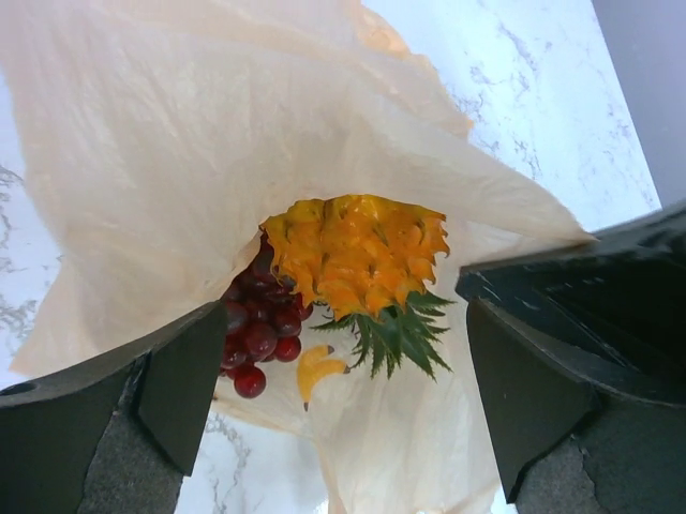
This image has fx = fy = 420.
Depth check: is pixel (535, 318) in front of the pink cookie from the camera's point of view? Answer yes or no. Not in this picture
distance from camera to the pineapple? Approx. 20.2 centimeters
